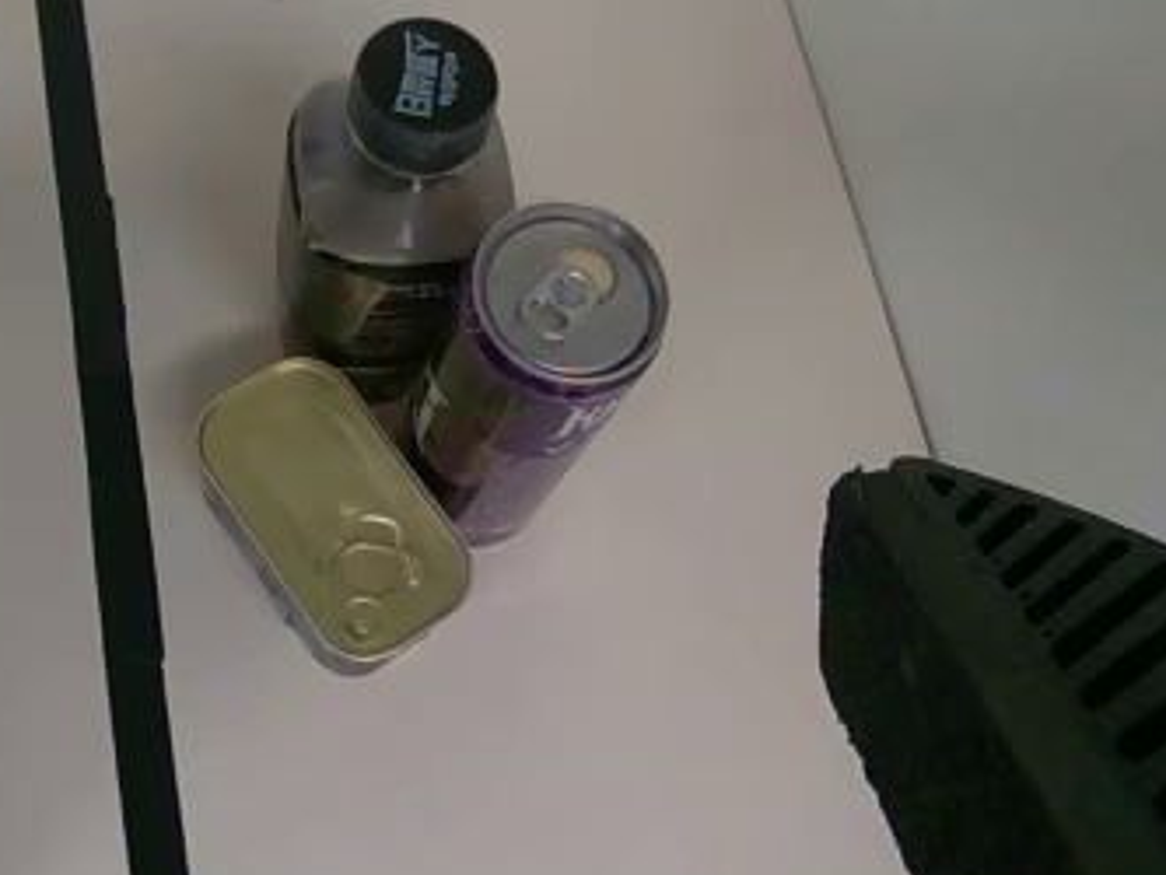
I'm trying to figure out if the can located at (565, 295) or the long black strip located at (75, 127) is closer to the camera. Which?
The can.
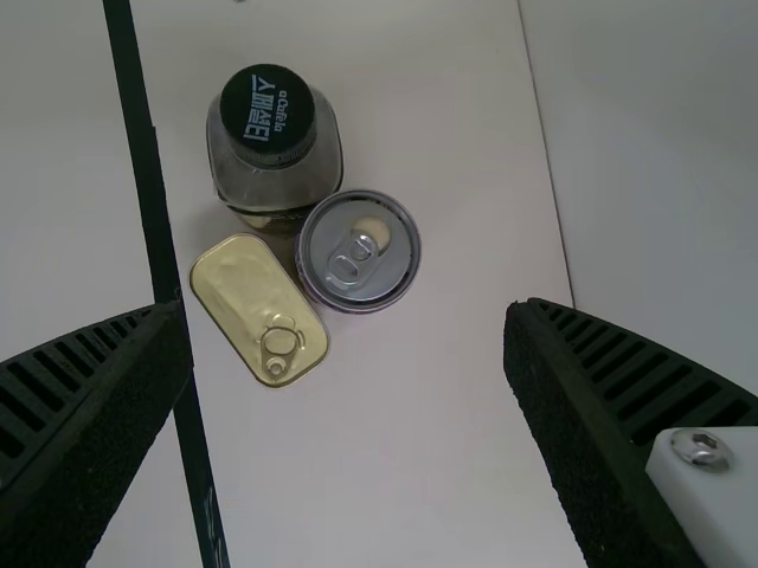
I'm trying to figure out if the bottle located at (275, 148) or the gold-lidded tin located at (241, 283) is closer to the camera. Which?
The bottle.
